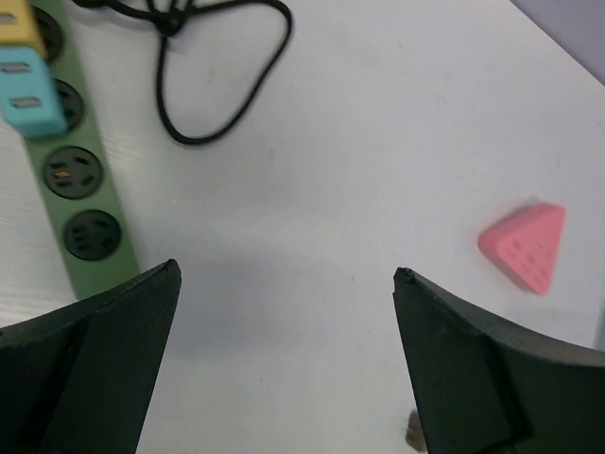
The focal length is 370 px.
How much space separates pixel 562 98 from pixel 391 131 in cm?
36.9

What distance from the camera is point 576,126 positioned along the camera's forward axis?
0.610 metres

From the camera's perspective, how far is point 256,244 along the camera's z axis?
353 mm

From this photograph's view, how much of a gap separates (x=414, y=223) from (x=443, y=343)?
369mm

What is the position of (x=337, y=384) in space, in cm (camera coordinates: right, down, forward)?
(4.1, 17.3, 41.2)

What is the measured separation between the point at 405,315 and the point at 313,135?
0.273 meters

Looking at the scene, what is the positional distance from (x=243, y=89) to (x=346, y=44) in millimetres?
129

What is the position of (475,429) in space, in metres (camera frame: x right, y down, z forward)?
(0.038, 0.043, 0.079)

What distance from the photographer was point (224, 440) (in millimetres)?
352

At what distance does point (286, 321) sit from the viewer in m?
0.376

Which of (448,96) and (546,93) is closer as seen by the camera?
(448,96)

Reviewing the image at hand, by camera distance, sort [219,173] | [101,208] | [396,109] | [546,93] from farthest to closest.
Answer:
[546,93] > [396,109] > [219,173] > [101,208]

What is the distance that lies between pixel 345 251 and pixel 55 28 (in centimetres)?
30.8

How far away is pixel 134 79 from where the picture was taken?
0.959ft

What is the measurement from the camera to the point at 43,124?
0.210 meters

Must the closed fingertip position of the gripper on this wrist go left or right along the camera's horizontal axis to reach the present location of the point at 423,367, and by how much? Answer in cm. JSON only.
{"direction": "right", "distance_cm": 4.3}

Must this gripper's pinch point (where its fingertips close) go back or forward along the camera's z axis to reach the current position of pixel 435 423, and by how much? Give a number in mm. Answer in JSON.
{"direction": "back", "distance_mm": 47}

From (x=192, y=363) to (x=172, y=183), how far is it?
16.1cm

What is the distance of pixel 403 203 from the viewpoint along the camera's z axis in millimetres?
439

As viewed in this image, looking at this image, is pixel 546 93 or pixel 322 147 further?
pixel 546 93

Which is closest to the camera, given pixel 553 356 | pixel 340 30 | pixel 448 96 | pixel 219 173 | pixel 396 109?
pixel 553 356

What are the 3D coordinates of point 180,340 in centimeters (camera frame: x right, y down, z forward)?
(-10.7, 9.8, 32.6)

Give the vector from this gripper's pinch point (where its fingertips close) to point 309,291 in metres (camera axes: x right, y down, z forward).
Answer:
(0.015, 0.047, 0.236)

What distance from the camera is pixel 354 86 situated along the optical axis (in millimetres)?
393

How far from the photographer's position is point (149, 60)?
29.6 centimetres

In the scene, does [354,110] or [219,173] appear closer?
[219,173]

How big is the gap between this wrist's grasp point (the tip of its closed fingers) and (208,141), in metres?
0.195
